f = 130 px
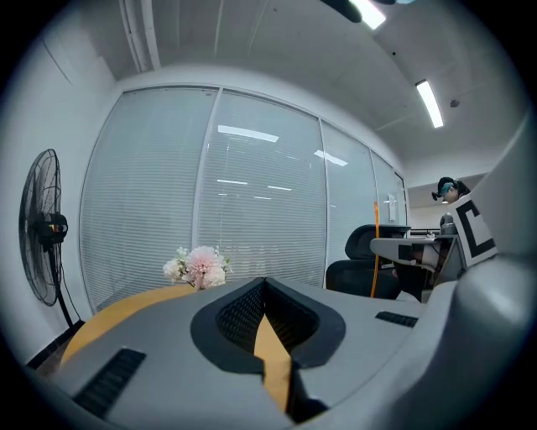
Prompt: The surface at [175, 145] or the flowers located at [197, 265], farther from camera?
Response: the surface at [175, 145]

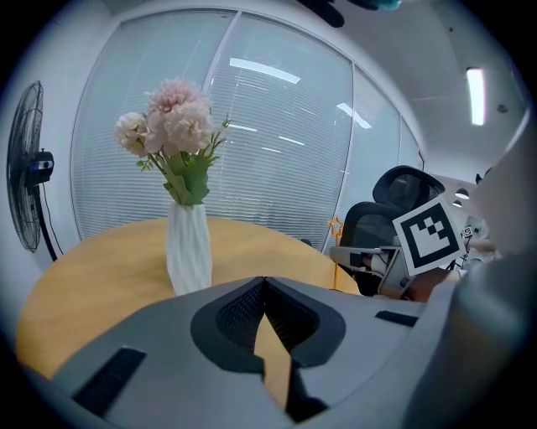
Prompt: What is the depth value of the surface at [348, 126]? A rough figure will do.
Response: 82 centimetres

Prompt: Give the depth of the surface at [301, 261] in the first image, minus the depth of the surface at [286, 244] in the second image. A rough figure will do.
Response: 44 centimetres

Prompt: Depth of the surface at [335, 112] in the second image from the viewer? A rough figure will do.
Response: 75 centimetres

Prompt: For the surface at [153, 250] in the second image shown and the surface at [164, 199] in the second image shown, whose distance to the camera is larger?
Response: the surface at [164, 199] in the second image shown

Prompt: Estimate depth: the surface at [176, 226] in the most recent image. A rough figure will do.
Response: 15 centimetres

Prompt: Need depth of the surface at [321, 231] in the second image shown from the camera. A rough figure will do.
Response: 104 centimetres

